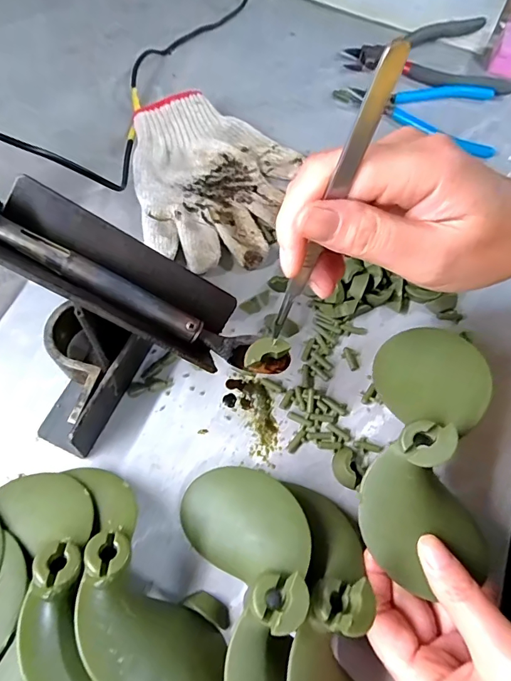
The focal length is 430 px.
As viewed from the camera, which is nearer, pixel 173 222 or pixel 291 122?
pixel 173 222

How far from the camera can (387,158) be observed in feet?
0.586

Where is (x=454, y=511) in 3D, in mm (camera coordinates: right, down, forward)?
(111, 97, 240)

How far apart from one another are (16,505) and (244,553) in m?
0.142

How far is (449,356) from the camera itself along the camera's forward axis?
0.843 feet

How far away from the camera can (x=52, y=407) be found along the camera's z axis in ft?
0.927

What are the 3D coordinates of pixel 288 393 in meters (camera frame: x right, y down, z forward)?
(0.022, 0.040, 0.307)

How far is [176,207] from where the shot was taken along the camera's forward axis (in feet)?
1.202

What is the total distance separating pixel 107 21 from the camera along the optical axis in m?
0.516

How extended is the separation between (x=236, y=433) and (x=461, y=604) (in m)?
0.157

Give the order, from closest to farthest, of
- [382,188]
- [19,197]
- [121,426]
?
[382,188], [19,197], [121,426]

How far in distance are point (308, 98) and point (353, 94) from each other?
0.153 feet

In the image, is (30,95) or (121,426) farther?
(30,95)

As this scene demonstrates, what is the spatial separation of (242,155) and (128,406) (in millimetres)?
254

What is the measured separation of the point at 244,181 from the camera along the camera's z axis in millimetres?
401

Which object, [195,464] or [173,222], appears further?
[173,222]

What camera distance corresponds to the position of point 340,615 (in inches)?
7.88

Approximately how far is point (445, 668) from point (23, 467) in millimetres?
263

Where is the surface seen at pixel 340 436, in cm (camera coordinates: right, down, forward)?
(5.7, 6.8, 29.5)

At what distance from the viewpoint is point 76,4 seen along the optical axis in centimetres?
53.8

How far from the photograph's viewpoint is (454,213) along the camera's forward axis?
0.620ft

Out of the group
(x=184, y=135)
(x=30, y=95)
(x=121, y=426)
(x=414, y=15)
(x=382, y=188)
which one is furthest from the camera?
(x=414, y=15)

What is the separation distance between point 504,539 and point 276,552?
155mm
